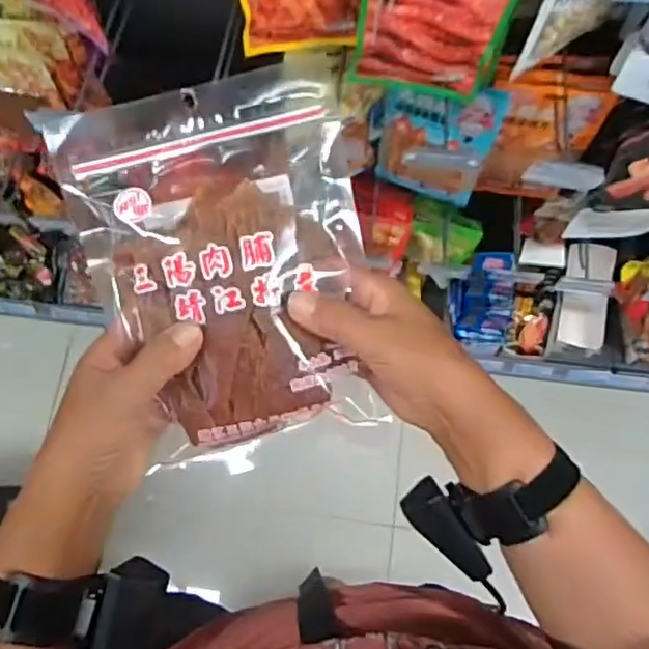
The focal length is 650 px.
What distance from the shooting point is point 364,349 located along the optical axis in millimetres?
394

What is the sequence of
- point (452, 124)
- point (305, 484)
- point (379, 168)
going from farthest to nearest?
point (379, 168) → point (452, 124) → point (305, 484)

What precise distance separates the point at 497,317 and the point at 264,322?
91.4 centimetres

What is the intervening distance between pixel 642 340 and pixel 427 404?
1.050 meters

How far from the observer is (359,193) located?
1.098m

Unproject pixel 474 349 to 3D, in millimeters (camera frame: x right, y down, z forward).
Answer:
(292, 49, 1264)

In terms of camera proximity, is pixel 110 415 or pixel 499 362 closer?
pixel 110 415

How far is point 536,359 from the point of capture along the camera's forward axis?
132.1cm

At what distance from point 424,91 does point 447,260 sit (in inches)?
14.30

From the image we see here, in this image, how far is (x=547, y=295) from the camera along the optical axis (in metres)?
1.296

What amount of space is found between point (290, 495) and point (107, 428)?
31.8cm

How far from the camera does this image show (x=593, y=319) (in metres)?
1.327

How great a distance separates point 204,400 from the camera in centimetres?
41.0

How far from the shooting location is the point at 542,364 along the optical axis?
134.7cm

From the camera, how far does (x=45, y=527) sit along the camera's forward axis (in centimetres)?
37.2

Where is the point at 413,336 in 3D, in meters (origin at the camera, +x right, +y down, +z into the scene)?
(0.054, 0.007, 0.397)

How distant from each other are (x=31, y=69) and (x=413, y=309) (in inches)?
28.88

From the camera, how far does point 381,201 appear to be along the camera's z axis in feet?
3.617

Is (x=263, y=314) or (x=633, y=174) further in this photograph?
(x=633, y=174)

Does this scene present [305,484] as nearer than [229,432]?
No

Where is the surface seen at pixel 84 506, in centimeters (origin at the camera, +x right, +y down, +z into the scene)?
(-14.2, 10.8, 38.4)

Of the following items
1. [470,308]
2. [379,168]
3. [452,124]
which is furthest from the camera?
[470,308]

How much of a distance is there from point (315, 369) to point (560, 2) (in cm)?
51.7
